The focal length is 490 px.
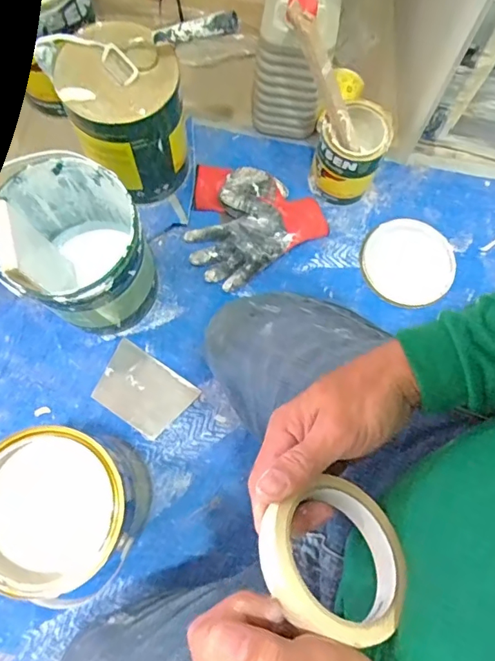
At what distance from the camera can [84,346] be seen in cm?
74.7

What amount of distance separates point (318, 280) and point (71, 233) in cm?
39.1

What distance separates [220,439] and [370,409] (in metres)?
0.435

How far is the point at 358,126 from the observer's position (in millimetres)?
776

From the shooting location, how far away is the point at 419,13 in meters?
0.781

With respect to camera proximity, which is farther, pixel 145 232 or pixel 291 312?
pixel 145 232

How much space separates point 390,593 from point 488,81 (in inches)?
27.97

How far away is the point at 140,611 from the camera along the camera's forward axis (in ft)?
1.690

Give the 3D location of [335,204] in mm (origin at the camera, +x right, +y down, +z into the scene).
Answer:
(150, -214, 828)

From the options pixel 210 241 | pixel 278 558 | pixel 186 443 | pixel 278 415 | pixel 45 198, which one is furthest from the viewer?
pixel 210 241

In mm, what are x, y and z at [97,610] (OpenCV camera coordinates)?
(-202, 375, 652)

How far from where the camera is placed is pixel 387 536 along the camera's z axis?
0.315 metres

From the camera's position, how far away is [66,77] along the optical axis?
0.630 m

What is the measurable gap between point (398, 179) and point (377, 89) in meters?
0.216

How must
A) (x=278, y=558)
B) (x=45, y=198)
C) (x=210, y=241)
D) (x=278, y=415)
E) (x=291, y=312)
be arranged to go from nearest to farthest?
(x=278, y=558) < (x=278, y=415) < (x=291, y=312) < (x=45, y=198) < (x=210, y=241)

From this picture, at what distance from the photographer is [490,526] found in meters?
0.243

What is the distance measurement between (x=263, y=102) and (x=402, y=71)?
267 millimetres

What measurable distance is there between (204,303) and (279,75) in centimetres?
36.1

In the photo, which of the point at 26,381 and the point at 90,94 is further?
the point at 26,381

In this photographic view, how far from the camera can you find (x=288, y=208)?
782mm

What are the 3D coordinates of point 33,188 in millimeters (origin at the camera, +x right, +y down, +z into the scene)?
(-268, -179, 611)

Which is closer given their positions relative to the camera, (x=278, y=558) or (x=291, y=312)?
(x=278, y=558)

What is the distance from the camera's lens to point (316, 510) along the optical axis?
0.311 m
